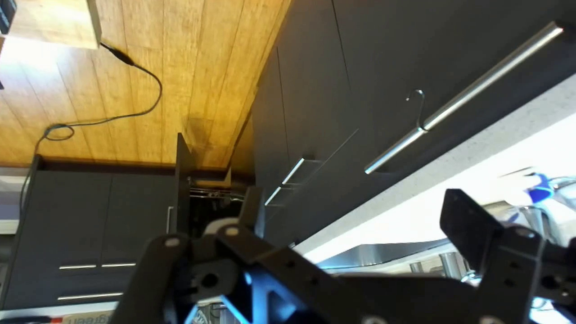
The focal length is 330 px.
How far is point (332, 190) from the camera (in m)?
0.77
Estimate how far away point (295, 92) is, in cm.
105.4
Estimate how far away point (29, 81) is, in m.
1.45
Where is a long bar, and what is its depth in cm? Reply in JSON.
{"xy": [466, 96], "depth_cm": 41.9}
